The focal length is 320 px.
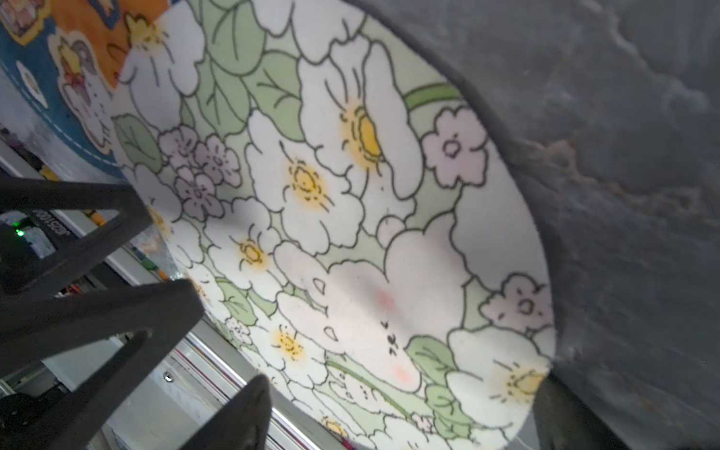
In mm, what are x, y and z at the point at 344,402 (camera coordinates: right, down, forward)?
(-5, 73, 146)

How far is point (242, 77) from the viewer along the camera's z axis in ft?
0.31

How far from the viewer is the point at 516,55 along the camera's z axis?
5.9cm

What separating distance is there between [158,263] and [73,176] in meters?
0.07

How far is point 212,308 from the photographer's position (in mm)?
171

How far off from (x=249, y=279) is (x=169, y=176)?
0.05 meters

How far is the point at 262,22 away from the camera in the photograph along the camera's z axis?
3.38 inches

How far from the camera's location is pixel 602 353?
0.249 ft

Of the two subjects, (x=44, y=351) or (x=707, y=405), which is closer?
(x=707, y=405)

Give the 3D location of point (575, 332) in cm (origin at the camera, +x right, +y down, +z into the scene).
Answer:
(5.5, 2.6, 7.8)

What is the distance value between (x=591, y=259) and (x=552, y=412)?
42 millimetres

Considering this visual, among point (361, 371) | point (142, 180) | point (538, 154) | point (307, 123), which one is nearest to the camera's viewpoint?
point (538, 154)

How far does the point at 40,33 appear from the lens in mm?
148

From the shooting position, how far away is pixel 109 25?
0.12 metres

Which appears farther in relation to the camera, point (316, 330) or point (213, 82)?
point (316, 330)

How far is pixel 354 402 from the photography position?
0.14 m

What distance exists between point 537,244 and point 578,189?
15 millimetres

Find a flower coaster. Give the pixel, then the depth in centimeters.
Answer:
(337, 211), 9.8 centimeters
